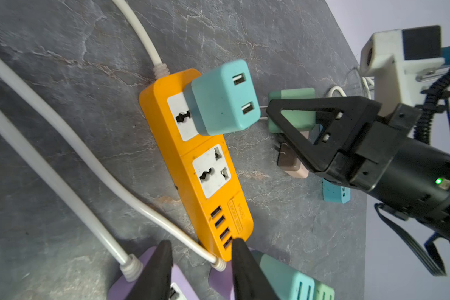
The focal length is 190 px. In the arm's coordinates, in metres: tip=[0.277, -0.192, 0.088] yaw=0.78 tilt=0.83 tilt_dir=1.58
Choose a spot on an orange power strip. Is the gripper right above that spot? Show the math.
Orange power strip: pixel (197, 158)
Where the gripper would land: (140, 217)
Gap right in the image ≈ 0.034 m
Gap up in the image ≈ 0.045 m
Image right, in the arm's axes = (cos(yaw), sin(yaw)) = (cos(0.78), sin(0.78)) = (0.711, 0.703)
Image up, in the arm's axes = (-sin(yaw), cos(yaw)) = (-0.703, 0.711)
Move = gap right × image right + gap up × image up = 0.034 × (0.711, 0.703) + 0.045 × (-0.703, 0.711) = (-0.007, 0.056) m
Goal = tip + move = (0.277, -0.192) + (-0.007, 0.056) = (0.270, -0.136) m
Distance to move = √((-0.007)² + 0.056²) = 0.056 m
Lined up (within 0.02 m)? 0.056 ≥ 0.02, so no
